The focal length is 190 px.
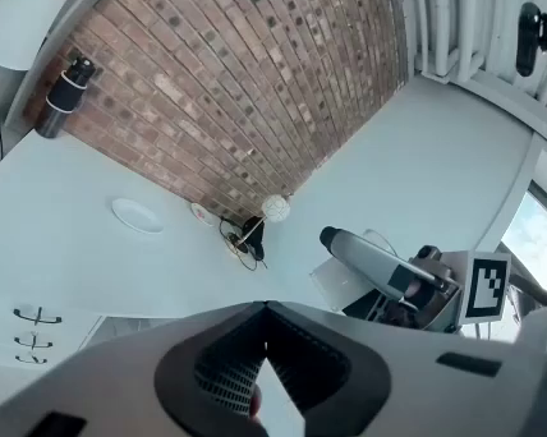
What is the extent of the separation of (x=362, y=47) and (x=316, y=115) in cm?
50.4

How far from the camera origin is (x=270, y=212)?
2.846 feet

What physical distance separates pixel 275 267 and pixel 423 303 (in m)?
1.137

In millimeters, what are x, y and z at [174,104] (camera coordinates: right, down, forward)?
(-365, -423, 596)

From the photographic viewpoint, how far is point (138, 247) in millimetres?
445

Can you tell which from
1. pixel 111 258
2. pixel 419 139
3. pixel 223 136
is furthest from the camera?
pixel 419 139

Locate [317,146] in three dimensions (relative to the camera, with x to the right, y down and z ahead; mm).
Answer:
(289, -468, 1192)

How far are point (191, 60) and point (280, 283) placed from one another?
1176mm

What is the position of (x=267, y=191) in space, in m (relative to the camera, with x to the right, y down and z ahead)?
(-0.036, -0.176, 1.219)

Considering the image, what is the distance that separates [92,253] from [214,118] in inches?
25.90

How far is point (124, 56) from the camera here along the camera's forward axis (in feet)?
1.293

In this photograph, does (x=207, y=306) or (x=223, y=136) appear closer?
(x=207, y=306)

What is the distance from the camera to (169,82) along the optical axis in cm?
53.3

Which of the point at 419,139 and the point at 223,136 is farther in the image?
the point at 419,139

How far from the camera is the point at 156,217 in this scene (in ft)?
1.906

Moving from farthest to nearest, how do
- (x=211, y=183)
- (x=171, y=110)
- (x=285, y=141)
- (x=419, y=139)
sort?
(x=419, y=139) > (x=285, y=141) > (x=211, y=183) > (x=171, y=110)

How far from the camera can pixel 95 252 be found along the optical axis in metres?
0.319

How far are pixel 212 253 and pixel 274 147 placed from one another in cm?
63.7

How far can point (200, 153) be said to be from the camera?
2.620 ft

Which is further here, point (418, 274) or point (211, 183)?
point (211, 183)

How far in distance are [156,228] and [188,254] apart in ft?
0.457

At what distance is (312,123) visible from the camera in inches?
40.57

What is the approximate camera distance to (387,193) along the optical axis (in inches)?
44.42
